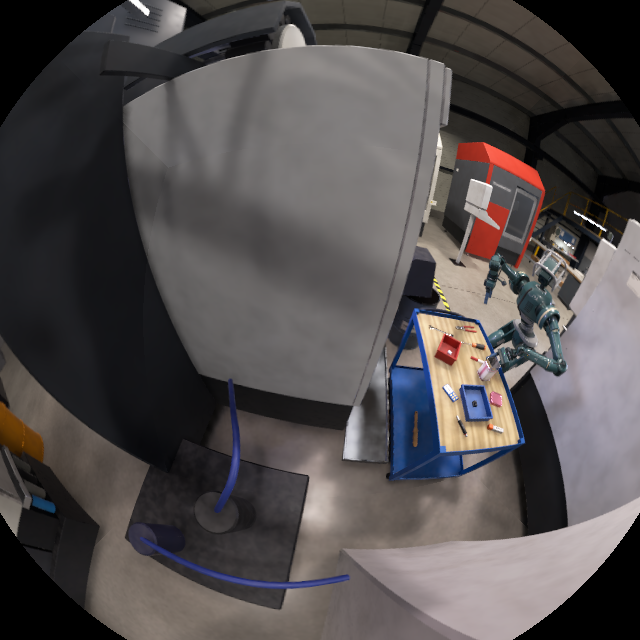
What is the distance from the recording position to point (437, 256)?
4.10 m

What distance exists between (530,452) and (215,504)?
2.10m

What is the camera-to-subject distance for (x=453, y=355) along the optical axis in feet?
3.55

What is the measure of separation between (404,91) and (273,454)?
1857 millimetres

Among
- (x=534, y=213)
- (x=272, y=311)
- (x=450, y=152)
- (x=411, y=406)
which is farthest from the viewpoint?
(x=450, y=152)

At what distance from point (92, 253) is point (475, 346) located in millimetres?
1826

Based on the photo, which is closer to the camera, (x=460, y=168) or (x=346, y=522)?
(x=346, y=522)

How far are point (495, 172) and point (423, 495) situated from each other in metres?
5.57

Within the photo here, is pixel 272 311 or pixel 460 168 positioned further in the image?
pixel 460 168

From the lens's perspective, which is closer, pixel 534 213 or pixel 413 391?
pixel 413 391

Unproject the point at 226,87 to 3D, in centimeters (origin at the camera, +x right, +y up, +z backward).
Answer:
(-23.5, 58.3, -31.0)

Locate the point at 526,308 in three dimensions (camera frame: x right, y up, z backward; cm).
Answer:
(135.9, 7.6, -103.9)

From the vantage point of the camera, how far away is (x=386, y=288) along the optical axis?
0.65m

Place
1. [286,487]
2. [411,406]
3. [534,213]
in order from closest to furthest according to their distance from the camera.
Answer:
[286,487]
[411,406]
[534,213]

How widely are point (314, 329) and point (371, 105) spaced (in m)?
0.71

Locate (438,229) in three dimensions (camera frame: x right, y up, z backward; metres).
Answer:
(3.613, 2.760, -5.829)

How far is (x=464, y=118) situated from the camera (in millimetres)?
4354

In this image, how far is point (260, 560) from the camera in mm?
578

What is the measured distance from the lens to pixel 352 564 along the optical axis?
525 millimetres

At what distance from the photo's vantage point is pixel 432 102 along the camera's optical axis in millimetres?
289

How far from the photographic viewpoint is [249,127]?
1.286 ft

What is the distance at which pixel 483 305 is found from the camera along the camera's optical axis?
2.88m

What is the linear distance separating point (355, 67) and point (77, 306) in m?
0.98
